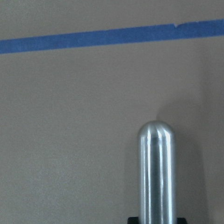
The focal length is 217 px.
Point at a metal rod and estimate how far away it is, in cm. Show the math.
Pixel: (155, 177)
Edges: (140, 172), (175, 172)
Span in the image = 175 - 140 = 35 px
True span ≈ 2.3 cm
Depth = focal length × true span / span in the image = 217 × 2.3 / 35 = 14.3 cm
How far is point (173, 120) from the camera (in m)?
0.149
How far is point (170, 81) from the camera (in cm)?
14.4
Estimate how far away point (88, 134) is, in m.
0.163
